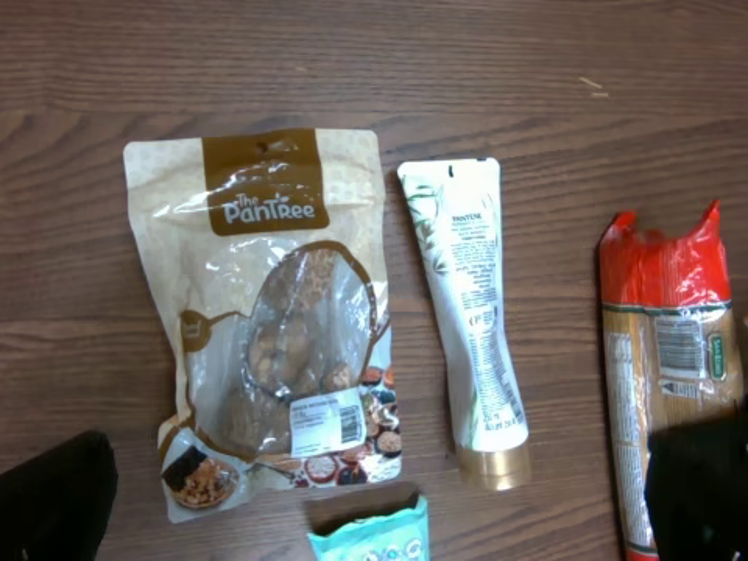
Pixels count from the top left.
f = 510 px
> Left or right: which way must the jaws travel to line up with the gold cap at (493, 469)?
right
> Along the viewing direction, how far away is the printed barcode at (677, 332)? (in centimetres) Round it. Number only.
33
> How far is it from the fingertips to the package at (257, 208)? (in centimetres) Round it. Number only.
22
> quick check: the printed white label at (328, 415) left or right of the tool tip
left
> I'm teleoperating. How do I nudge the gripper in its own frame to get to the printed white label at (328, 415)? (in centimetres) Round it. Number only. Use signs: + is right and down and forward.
[-3, 14, 18]
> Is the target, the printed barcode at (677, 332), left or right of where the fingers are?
right
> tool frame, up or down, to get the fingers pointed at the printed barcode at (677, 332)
down
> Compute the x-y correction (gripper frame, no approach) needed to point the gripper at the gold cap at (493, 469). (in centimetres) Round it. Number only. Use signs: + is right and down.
[7, 17]
